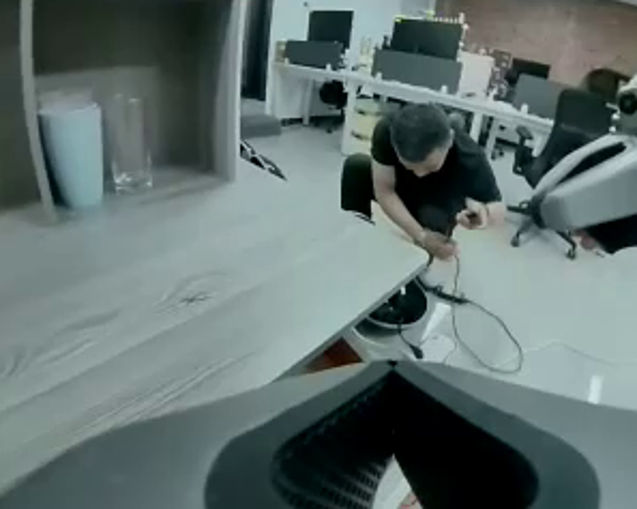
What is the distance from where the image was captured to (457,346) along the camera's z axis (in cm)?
115.8

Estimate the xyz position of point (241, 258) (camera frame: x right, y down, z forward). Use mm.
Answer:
(-81, 5, 346)

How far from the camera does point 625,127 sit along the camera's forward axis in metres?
0.16

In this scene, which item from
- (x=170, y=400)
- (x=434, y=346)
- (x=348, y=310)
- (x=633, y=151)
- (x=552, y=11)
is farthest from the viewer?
(x=552, y=11)

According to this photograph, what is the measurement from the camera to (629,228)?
171 millimetres

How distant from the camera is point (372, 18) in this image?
3.70 metres

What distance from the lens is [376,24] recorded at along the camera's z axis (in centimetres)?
380.5

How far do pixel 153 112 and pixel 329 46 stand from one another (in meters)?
2.83

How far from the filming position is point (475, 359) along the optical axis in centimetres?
110.3

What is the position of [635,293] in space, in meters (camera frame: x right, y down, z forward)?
(1.813, 0.302, 1.339)

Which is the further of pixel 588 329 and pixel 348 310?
pixel 588 329

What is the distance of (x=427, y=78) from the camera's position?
2123 mm

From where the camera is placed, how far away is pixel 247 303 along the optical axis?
292mm

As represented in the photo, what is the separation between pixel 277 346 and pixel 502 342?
1.22m

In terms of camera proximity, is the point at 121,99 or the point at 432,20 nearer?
the point at 121,99

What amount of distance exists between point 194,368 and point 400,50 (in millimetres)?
2806

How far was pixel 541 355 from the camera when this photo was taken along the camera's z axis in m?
1.09

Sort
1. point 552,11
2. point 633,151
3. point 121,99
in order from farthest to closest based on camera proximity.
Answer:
point 552,11
point 121,99
point 633,151

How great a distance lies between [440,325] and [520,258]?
80.5 cm

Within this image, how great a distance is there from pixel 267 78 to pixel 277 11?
2.497 feet

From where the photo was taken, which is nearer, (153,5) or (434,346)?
(153,5)

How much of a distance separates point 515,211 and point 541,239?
275mm

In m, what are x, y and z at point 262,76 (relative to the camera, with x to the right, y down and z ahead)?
(-0.701, -1.991, 3.378)
